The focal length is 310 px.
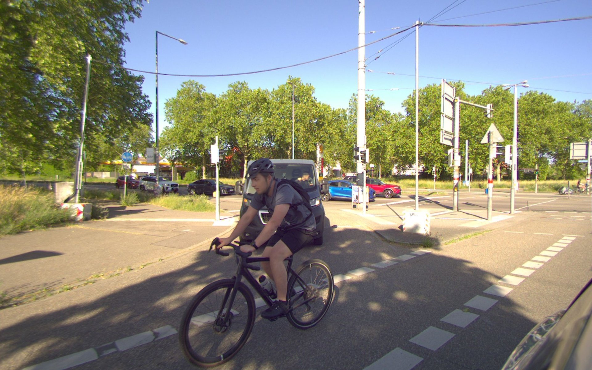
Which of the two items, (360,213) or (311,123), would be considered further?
(311,123)

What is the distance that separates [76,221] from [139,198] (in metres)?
11.0

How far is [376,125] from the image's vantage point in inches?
1876

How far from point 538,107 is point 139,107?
61357mm

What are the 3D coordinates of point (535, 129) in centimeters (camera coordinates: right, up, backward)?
(4134, 855, -5205)

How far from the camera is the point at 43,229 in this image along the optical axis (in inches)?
358

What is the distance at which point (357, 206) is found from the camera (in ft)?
55.5

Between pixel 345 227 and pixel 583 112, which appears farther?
pixel 583 112

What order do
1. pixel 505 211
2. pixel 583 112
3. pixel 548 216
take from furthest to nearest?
pixel 583 112 > pixel 505 211 > pixel 548 216

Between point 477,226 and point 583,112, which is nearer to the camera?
point 477,226

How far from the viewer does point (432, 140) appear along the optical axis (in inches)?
2276

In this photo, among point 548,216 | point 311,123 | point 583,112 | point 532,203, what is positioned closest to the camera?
point 548,216

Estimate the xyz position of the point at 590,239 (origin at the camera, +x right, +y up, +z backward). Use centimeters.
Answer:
(774, -145, -792)

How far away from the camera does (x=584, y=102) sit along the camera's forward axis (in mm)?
63032

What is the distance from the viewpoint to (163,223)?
11.0 m

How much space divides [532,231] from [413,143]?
5328cm

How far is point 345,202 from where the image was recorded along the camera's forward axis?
67.3ft

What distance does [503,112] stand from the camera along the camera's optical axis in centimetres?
4904

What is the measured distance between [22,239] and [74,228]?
186 centimetres

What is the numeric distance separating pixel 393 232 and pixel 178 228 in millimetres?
6778

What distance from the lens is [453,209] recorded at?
15782mm

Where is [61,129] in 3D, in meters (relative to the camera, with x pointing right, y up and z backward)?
(-10.87, 2.37, -14.42)

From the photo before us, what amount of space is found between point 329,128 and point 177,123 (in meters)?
25.9
